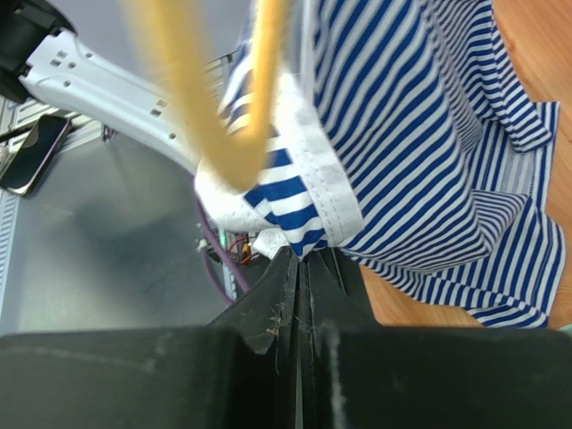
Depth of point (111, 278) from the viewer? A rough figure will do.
563 mm.
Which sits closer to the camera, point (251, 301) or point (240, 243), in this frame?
Point (251, 301).
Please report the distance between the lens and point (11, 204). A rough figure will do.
700 mm.
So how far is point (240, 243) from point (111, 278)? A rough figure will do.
189 mm.
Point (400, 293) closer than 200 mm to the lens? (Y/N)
N.
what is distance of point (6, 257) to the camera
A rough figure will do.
649 mm.
